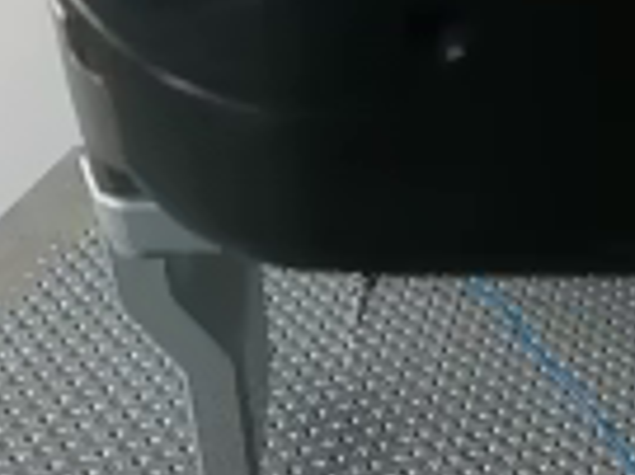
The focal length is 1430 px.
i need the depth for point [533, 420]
Estimated at 0.829 m.

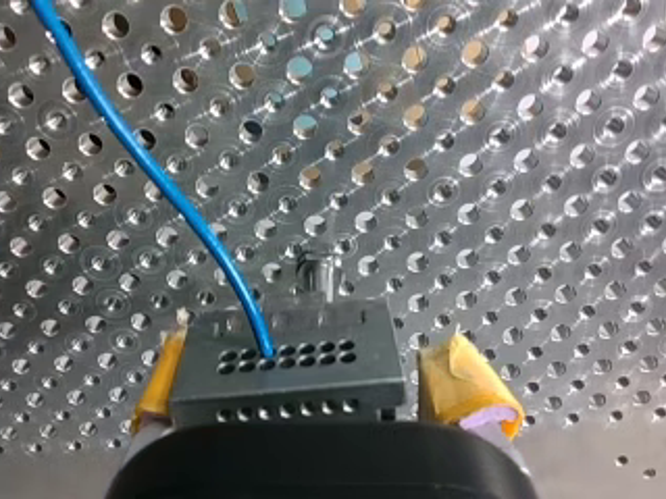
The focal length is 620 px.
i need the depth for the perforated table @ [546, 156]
Estimated at 0.237 m.

